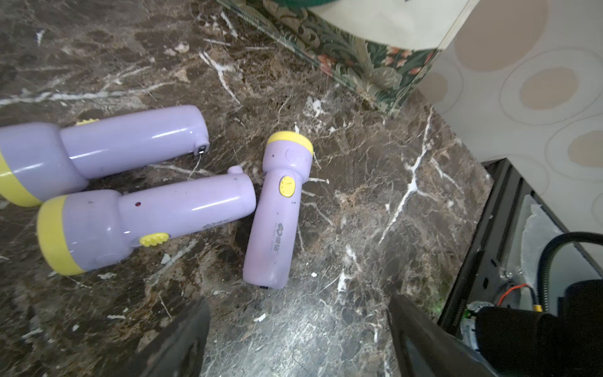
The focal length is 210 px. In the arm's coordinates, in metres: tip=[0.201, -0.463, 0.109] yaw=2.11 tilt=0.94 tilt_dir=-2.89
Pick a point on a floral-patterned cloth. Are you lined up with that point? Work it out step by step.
Floral-patterned cloth: pixel (382, 71)
Going straight down, the gripper lands at: (258, 298)
Offset right in the picture ≈ 0.130 m
Offset up in the picture ≈ 0.244 m
Picture right, in the arm's axes = (cos(yaw), sin(yaw)) = (cos(2.11), sin(2.11)) = (-0.513, 0.858)
Picture up, in the arm's axes = (-sin(yaw), cos(yaw)) = (-0.858, -0.513)
Move = offset right × picture right + offset up × picture up = 0.130 × (-0.513, 0.858) + 0.244 × (-0.858, -0.513) = (-0.276, -0.014) m
Target = tip + move = (0.201, -0.463) + (-0.276, -0.014) = (-0.075, -0.477) m
Length of the move = √((-0.276)² + (-0.014)²) = 0.276 m
Lined up (within 0.02 m)? 0.276 ≥ 0.02, so no
